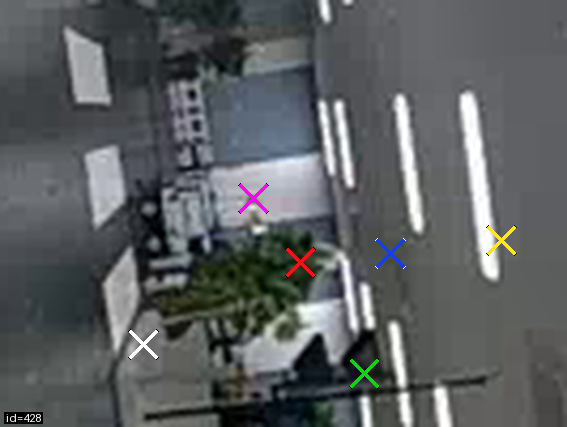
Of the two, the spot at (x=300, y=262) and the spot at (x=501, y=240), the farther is the spot at (x=300, y=262).
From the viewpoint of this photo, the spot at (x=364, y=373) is 6.9 m away.
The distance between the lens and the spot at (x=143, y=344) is 7.7 m.
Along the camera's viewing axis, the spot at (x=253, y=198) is 9.7 m out.
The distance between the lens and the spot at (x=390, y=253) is 8.9 m.
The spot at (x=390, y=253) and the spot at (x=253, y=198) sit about 1.6 m from each other.
